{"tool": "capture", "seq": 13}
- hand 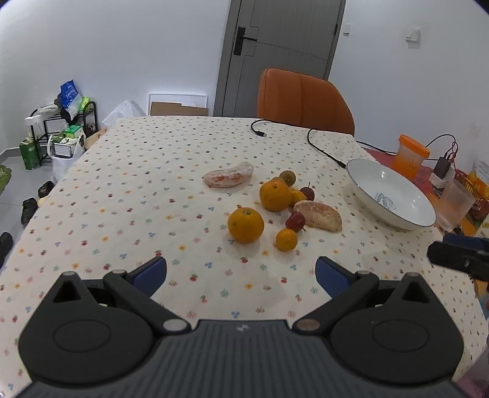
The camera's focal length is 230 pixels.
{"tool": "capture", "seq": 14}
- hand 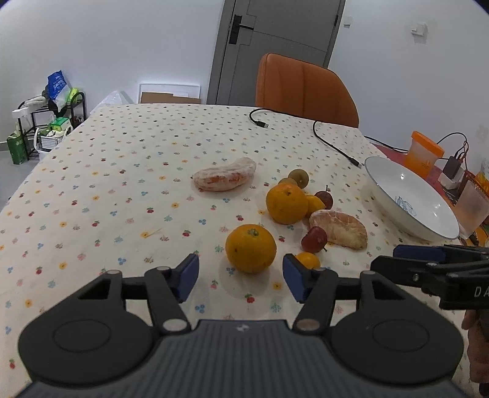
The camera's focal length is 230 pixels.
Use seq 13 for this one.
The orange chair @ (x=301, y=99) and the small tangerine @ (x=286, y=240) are 0.693 meters apart.
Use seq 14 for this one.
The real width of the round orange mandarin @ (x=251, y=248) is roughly 0.039 meters.
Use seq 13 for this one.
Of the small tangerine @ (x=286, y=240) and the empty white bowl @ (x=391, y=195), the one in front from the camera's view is the small tangerine.
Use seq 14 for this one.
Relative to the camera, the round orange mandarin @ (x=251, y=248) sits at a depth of 0.163 meters.
